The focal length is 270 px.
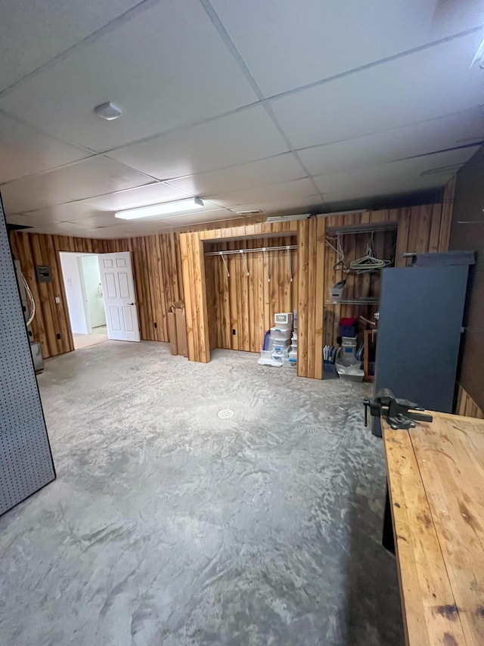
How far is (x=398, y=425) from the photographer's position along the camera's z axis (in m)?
1.35

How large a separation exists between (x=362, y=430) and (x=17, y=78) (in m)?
3.39

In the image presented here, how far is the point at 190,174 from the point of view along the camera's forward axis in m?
2.50

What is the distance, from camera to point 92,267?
27.5 ft

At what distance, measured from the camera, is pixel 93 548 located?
1.63 m

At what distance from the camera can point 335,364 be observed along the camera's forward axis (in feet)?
13.4

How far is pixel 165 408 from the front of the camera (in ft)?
10.8

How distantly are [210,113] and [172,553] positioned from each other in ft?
8.30

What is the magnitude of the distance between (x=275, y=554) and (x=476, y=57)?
262 centimetres

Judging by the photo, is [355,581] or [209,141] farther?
[209,141]

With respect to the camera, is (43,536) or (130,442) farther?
(130,442)

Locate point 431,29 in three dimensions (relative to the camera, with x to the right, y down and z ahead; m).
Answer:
(0.72, -1.11, 1.04)

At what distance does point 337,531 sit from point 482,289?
6.30 ft

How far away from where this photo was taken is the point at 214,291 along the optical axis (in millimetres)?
5375

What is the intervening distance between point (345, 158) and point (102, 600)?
325 centimetres

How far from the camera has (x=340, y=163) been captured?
7.62 feet

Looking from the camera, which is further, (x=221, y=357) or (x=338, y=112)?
(x=221, y=357)

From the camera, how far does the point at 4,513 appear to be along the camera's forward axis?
6.17ft

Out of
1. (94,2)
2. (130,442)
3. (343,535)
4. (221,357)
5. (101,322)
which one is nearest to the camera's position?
(94,2)

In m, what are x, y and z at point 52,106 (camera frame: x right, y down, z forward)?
(-0.98, -1.12, 1.41)

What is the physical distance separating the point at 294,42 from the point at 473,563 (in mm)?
1853

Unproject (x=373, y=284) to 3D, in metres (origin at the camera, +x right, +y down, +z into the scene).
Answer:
(1.97, -0.57, 4.07)

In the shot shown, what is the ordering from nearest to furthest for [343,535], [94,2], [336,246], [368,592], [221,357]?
[94,2] → [368,592] → [343,535] → [336,246] → [221,357]
